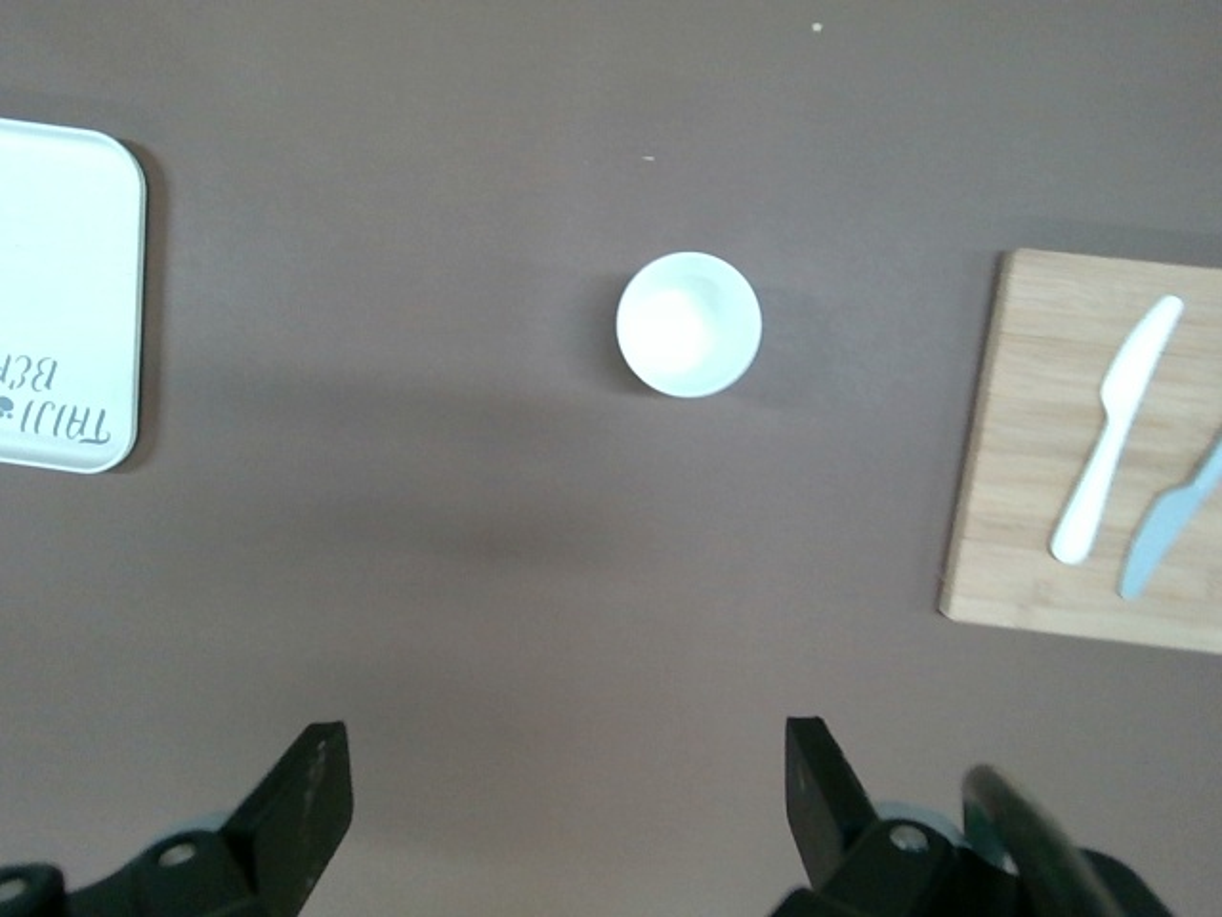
[request] How much jaw opening does the cup at pixel (688, 323) require?
Options: 80 millimeters | 39 millimeters
[reply] 80 millimeters
